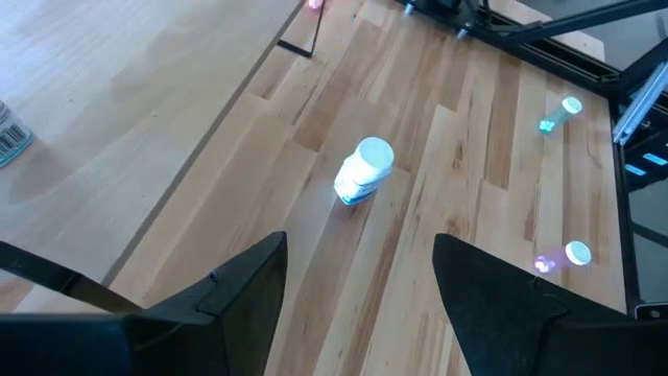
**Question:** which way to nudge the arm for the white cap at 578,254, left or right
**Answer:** right

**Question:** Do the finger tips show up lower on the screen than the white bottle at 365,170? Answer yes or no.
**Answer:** yes

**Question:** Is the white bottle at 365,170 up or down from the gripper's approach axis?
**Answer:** down

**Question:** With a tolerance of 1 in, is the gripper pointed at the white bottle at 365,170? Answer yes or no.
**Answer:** no

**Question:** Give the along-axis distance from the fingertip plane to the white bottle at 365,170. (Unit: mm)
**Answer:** 236 mm

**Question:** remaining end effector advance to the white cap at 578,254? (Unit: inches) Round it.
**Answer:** 9 in

